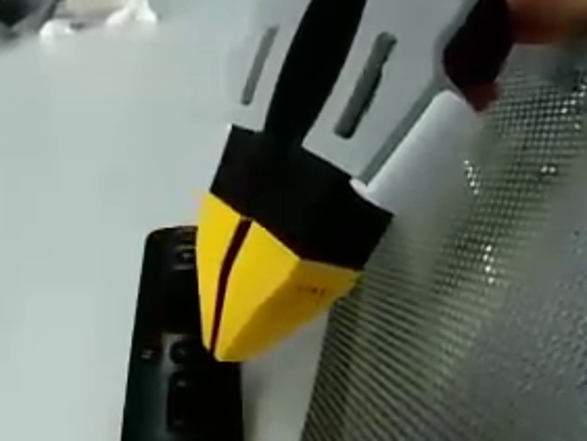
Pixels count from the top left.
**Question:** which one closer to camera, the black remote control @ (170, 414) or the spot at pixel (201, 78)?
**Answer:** black remote control @ (170, 414)

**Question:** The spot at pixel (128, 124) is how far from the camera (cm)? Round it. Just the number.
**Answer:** 29

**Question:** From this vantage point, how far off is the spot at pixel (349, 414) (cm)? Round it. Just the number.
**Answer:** 15

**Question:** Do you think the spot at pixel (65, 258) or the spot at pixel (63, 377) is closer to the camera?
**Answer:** spot at pixel (63, 377)

